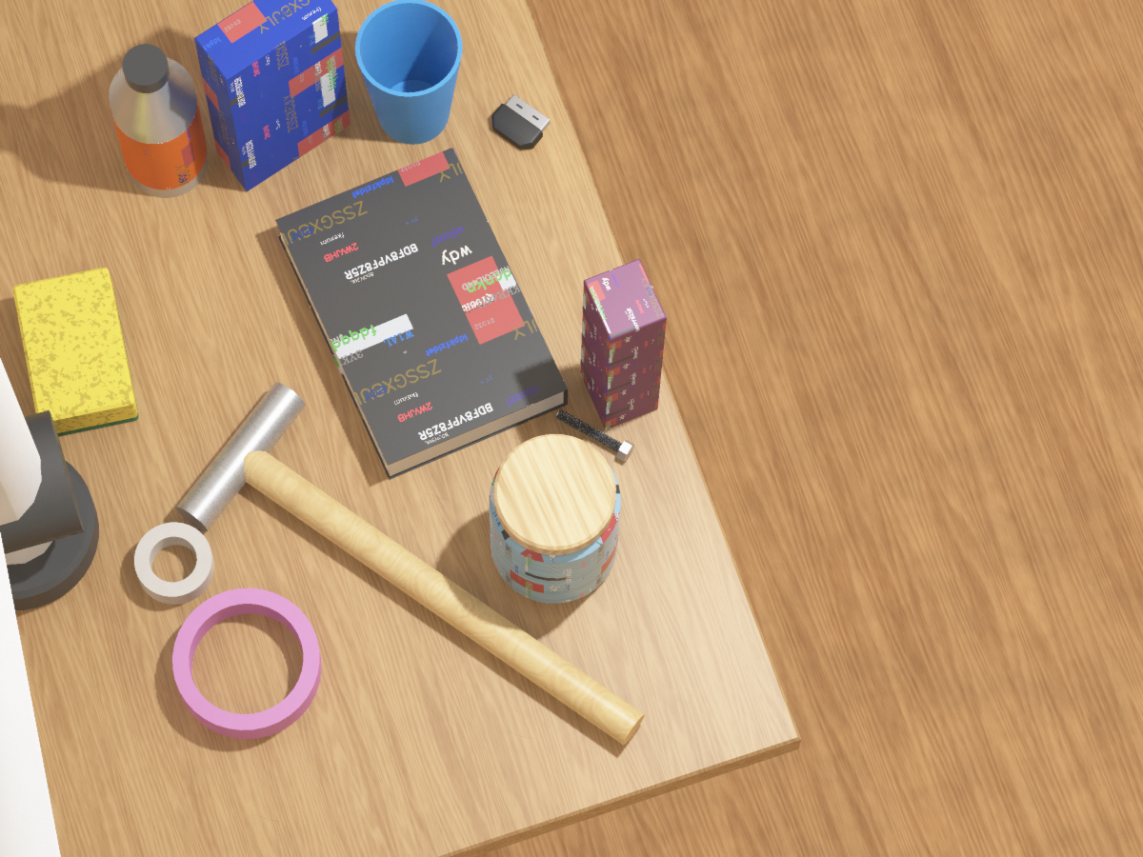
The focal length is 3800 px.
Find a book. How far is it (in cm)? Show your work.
Position in the image: (421, 313)
Opposite edges: (363, 183), (481, 440)
Span in the image = √((481 − 363)² + (440 − 183)²) = 283 px
Actual span ≈ 19.8 cm
Distance from the camera = focal length × actual span ÷ span in the image = 3800 × 19.8 ÷ 283 = 265.9 cm
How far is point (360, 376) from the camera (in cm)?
257.5
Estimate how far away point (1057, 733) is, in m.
3.445
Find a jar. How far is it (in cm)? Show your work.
Position in the image: (554, 518)
Opposite edges: (490, 518), (619, 518)
Span in the image = 619 − 490 = 129 px
Actual span ≈ 8.4 cm
Distance from the camera = focal length × actual span ÷ span in the image = 3800 × 8.4 ÷ 129 = 247.4 cm
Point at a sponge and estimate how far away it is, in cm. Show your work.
Position in the image: (76, 350)
Opposite edges: (60, 276), (90, 430)
Span in the image = √((90 − 60)² + (430 − 276)²) = 157 px
Actual span ≈ 10.7 cm
Distance from the camera = focal length × actual span ÷ span in the image = 3800 × 10.7 ÷ 157 = 259.0 cm
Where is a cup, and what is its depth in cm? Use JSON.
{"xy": [410, 68], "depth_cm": 266.2}
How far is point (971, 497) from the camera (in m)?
3.517
